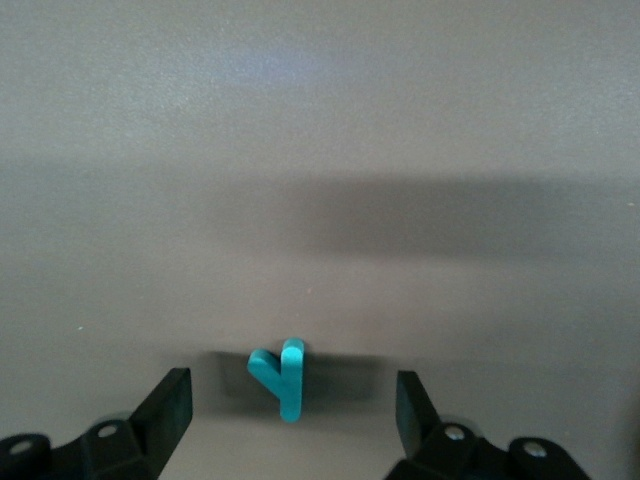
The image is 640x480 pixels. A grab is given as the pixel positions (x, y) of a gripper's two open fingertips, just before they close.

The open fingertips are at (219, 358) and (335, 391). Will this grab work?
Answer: Yes

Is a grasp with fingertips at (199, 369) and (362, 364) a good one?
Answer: Yes

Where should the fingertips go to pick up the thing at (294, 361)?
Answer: [[233, 380], [334, 365]]

